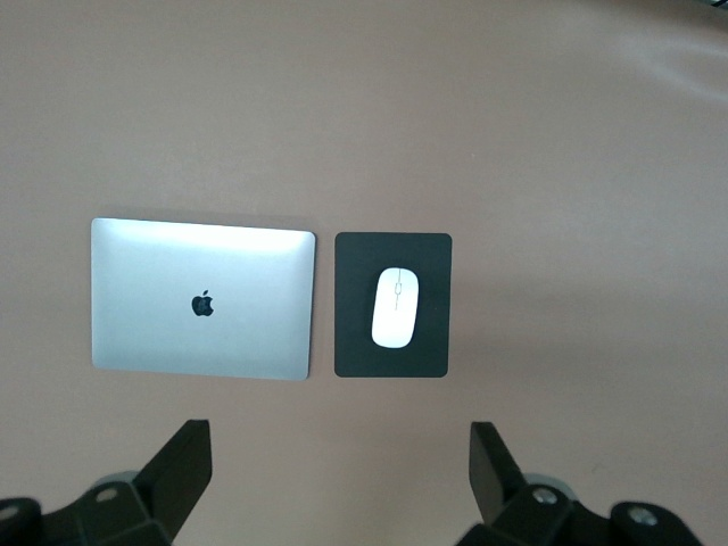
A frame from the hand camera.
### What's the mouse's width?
58 millimetres

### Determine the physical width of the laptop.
208 millimetres

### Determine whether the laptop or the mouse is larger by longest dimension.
the laptop

